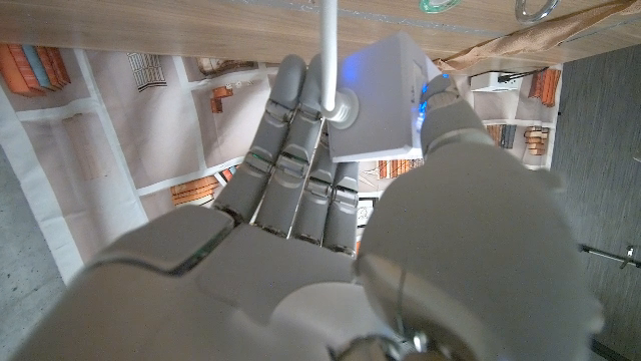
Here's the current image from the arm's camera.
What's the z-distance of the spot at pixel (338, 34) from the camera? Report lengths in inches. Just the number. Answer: 17.1
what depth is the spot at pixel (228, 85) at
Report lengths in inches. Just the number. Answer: 22.1
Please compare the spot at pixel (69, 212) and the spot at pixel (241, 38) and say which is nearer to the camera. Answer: spot at pixel (241, 38)
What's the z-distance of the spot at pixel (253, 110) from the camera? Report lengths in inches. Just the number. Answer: 23.0
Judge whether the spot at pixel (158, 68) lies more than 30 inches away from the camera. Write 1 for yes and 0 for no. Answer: 0
